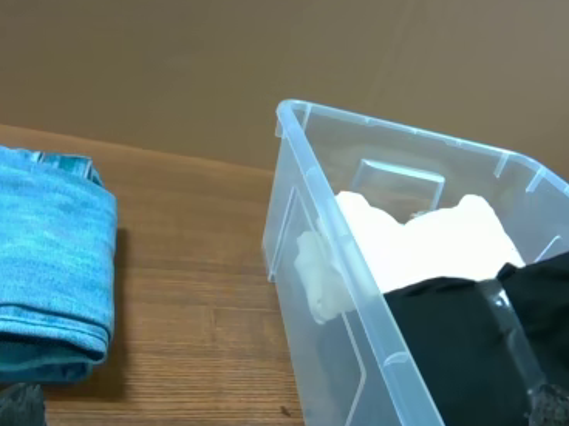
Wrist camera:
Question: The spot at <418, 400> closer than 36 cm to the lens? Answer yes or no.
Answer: Yes

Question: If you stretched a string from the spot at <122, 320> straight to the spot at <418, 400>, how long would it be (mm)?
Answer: 238 mm

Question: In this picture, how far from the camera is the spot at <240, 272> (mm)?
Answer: 424 mm

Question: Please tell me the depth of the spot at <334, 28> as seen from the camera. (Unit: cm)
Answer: 55.0 cm

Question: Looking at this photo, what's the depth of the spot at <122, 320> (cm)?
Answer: 34.1 cm

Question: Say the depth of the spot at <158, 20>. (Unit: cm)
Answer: 51.9 cm

